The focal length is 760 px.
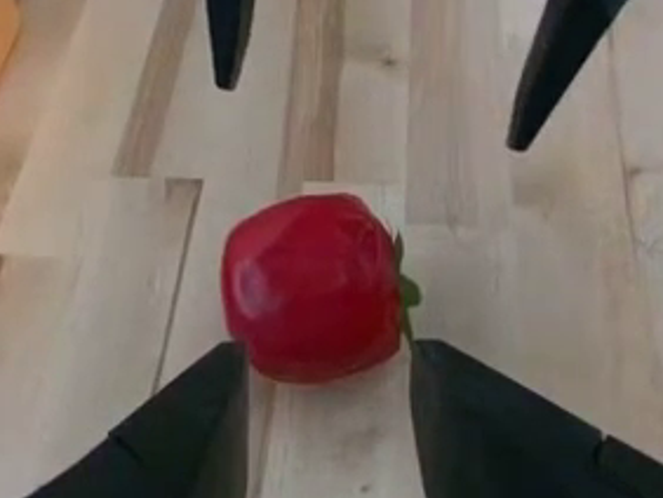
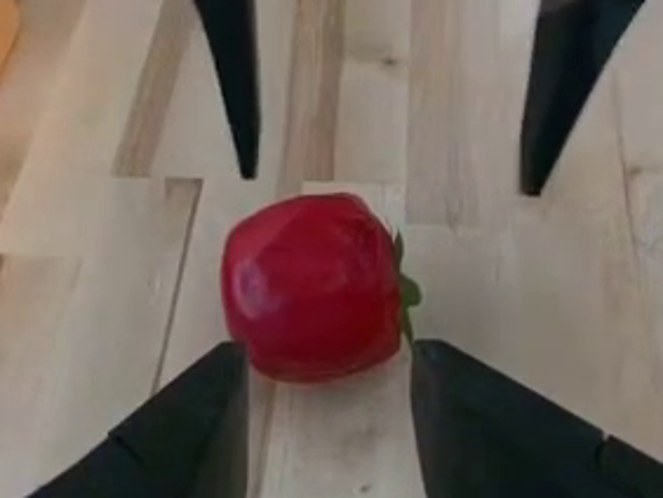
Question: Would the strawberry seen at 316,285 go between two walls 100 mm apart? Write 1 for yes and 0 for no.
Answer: 1

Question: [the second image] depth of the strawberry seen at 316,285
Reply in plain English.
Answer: I'd estimate 232 mm.

